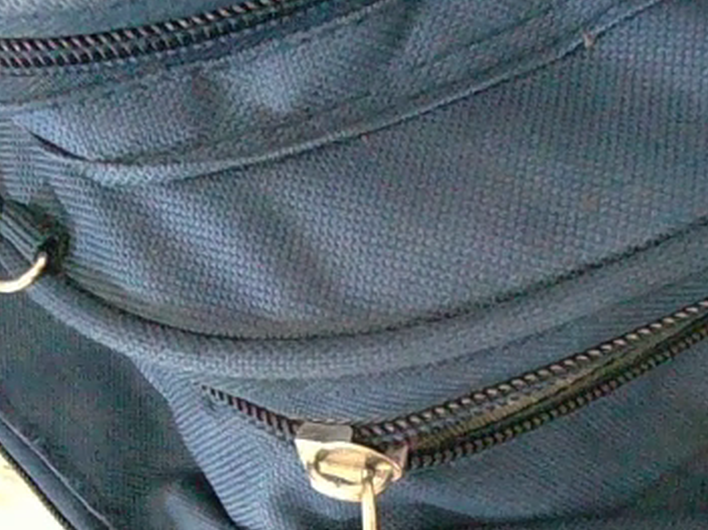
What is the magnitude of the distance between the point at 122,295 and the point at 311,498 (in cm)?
4.0

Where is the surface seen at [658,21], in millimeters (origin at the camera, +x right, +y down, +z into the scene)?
(38, -30, 99)

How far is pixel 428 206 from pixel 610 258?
0.023 meters

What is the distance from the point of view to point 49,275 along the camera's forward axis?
0.109 m

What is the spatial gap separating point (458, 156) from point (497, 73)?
12mm

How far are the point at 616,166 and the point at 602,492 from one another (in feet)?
0.172

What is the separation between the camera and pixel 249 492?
11.9 centimetres

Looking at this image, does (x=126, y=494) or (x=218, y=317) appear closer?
(x=218, y=317)

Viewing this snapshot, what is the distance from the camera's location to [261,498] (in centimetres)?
11.8

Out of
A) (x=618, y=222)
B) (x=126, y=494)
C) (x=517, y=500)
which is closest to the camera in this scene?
(x=618, y=222)

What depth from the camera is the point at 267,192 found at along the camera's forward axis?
3.97 inches

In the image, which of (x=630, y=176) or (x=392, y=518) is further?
(x=392, y=518)

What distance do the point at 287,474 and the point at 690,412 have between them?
6.2 centimetres

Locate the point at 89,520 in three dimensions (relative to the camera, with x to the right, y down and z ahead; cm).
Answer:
(-4.9, 4.8, 14.4)

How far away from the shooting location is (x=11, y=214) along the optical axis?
113 mm

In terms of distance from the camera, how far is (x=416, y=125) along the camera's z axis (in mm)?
100

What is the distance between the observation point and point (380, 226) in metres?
0.098

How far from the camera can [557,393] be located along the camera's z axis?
10.7 centimetres

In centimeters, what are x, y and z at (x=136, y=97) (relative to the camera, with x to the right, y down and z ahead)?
(-2.7, -2.1, 10.1)

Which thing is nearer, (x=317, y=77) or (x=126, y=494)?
(x=317, y=77)

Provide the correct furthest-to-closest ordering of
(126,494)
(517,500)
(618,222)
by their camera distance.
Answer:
(126,494)
(517,500)
(618,222)

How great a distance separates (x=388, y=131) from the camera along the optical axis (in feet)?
0.327

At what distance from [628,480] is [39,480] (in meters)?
0.109
